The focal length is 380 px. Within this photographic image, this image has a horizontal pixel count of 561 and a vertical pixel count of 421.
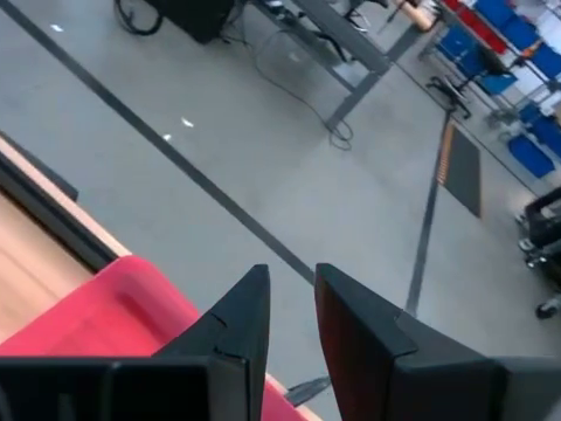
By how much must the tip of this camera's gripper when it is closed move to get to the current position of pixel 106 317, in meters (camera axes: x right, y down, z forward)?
(-0.149, 0.070, 0.196)

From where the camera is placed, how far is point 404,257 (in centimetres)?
218.3

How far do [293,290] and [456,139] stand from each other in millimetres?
3069

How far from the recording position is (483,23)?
4.327 m

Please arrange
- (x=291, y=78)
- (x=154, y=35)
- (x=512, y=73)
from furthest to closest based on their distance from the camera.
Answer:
(x=512, y=73)
(x=291, y=78)
(x=154, y=35)

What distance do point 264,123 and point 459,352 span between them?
2.172 metres

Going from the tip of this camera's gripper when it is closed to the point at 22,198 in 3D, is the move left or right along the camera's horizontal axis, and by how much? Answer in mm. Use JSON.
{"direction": "left", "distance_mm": 226}

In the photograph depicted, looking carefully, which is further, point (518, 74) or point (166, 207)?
point (518, 74)

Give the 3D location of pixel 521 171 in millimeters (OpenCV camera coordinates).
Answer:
(2813, -455, 4547)

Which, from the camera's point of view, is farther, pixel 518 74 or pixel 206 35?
pixel 518 74

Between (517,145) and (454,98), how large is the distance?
0.952 metres

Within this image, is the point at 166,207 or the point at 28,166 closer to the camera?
the point at 28,166

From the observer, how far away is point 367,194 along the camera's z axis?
234.6 cm

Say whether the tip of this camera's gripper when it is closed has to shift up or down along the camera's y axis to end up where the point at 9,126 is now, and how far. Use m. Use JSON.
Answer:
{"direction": "up", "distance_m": 0.314}

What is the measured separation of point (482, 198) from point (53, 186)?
3.618 metres

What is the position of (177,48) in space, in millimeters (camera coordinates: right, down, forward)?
(-582, -909, 2098)

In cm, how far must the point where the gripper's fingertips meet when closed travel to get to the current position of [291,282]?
151.6

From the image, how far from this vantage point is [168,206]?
146.7cm

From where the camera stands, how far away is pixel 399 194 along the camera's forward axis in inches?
101.51

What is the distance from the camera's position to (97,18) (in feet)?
6.104

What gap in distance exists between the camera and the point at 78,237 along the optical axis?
314 millimetres

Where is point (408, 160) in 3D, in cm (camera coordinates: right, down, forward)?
(98.3, -38.1, 297.2)

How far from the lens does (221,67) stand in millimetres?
2246

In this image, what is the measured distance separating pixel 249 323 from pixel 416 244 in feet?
7.956

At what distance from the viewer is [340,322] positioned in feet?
0.280

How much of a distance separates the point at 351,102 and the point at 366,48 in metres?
0.349

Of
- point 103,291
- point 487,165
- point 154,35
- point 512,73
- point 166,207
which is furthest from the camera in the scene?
point 512,73
